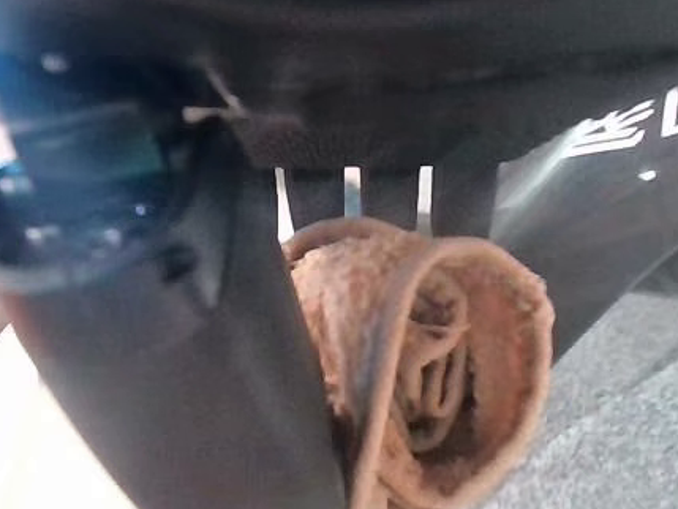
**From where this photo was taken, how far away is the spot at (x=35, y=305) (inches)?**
2.0 in

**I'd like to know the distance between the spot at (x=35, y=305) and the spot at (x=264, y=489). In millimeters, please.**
38 mm

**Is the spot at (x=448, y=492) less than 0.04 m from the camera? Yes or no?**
no

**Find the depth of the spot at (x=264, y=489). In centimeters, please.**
6.4 cm

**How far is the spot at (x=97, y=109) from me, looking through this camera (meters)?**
0.050 m

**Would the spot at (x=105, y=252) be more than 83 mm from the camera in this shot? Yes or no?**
no

